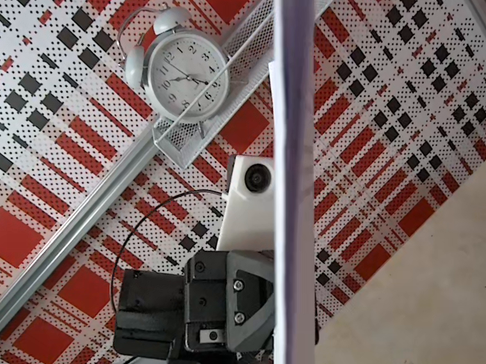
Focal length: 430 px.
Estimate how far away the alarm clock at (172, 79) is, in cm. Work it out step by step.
Physical size ≈ 10.9 cm
Opposite edges: (151, 104), (210, 37)
Size in the image = sqrt((210 - 151)^2 + (104 - 37)^2) = 89 px
Depth = focal length * physical size / size in the image = 430 * 10.9 / 89 = 52.7 cm
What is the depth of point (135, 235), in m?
0.708
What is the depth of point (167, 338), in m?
0.378
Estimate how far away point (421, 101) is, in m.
0.742
